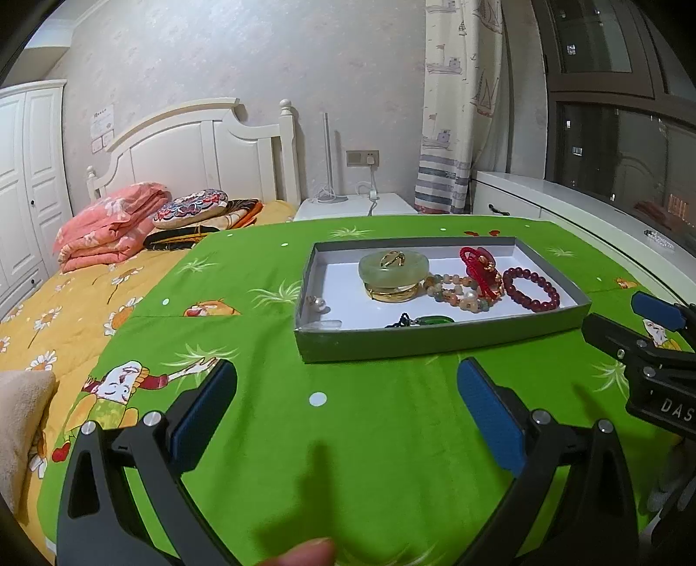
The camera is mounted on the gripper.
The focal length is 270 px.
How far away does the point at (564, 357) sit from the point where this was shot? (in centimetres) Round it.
18 cm.
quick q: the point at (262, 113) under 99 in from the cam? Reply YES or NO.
YES.
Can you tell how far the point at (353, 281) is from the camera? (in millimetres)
301 mm.
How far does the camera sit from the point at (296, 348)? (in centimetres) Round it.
22 cm.
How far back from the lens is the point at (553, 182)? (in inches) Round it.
33 in.
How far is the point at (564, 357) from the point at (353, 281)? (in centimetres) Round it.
24 cm.
